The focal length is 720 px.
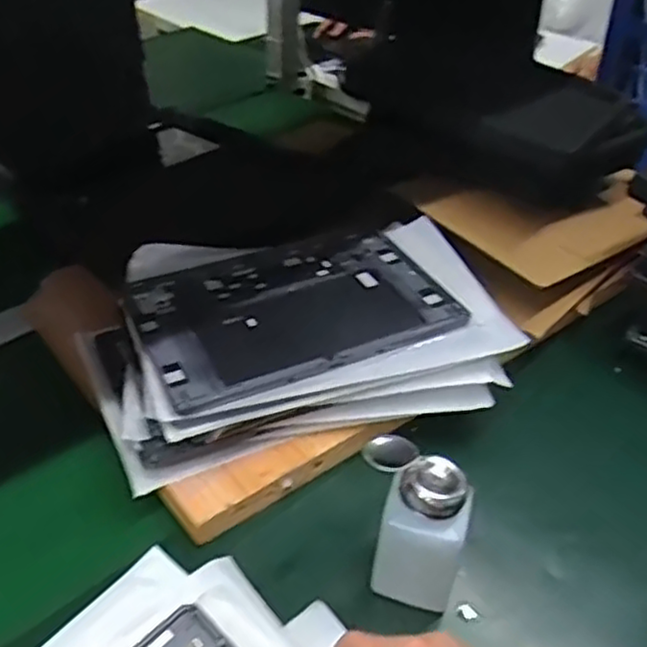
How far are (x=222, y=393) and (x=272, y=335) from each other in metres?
0.077

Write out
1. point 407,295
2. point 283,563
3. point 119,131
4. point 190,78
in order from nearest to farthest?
point 283,563 < point 407,295 < point 119,131 < point 190,78

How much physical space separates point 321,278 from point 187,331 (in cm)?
13.1

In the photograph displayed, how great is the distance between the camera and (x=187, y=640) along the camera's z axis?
41.7 centimetres

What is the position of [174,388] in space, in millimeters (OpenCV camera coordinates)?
(-110, 48, 531)

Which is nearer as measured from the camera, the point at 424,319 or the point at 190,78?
the point at 424,319

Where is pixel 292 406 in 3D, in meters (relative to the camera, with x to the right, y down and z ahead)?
(-0.023, 0.062, 0.538)

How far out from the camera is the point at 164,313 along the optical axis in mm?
601

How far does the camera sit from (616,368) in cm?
68.3

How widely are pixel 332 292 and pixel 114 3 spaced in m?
0.604

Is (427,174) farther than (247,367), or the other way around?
(427,174)

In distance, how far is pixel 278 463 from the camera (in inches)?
21.59

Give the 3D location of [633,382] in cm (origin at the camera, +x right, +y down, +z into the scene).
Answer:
(28.7, 5.5, 68.7)

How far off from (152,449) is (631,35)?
73.7 centimetres

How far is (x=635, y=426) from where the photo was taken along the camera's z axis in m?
0.696

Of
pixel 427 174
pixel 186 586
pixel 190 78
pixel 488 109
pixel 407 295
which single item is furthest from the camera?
pixel 190 78

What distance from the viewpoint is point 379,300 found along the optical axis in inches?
24.66

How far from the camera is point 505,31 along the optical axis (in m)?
1.088

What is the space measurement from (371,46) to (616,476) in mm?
895

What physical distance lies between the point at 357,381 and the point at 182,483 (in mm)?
150

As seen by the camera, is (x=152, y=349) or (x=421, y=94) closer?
(x=152, y=349)

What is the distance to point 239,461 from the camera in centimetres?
54.0

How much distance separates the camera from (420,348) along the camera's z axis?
1.874 feet
